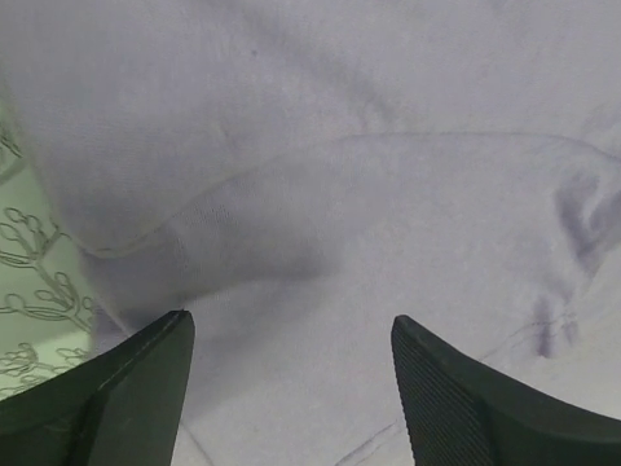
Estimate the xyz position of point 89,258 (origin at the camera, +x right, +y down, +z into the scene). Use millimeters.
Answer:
(-61, 7, 138)

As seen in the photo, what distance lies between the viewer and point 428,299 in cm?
20.9

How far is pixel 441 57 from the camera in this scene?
0.532 ft

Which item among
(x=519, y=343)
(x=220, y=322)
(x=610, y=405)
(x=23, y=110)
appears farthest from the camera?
(x=610, y=405)

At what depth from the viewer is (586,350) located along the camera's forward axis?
0.289m

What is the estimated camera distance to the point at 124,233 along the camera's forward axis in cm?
14.0

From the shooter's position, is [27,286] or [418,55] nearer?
[27,286]

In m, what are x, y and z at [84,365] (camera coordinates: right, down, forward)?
(-0.045, 0.026, 0.098)

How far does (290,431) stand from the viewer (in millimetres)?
206

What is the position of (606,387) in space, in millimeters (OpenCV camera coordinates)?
(189, 99, 323)

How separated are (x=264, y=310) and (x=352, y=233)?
40 mm

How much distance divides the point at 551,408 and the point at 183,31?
0.371ft

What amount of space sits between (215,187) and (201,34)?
4.1 cm

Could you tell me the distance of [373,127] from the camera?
16.2cm

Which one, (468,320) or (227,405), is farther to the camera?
(468,320)

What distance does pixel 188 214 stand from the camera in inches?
5.74

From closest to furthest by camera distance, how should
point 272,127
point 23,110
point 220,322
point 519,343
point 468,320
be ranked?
point 23,110 < point 272,127 < point 220,322 < point 468,320 < point 519,343

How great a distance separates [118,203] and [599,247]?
0.223 m

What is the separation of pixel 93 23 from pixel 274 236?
7.7 cm

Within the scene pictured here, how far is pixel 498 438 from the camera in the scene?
0.233 feet

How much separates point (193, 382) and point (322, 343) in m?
0.051

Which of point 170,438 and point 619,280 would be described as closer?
point 170,438

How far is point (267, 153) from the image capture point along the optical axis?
0.490 ft
